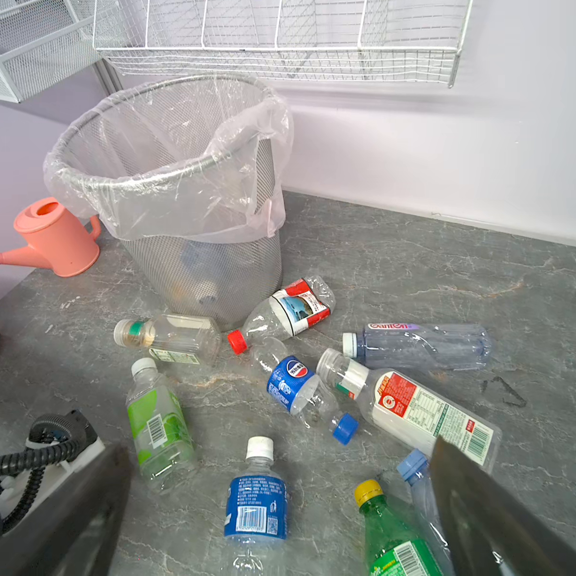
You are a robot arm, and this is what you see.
Prompt: If the camera panned left, would the green bottle at pixel (392, 539)'s distance from the centre of the view grow?
Response: yes

Prompt: To grab the green bottle at pixel (392, 539) from the side while staying clear of the blue-labelled bottle at pixel (256, 503), approach from its right or left side, camera's view?
Response: right

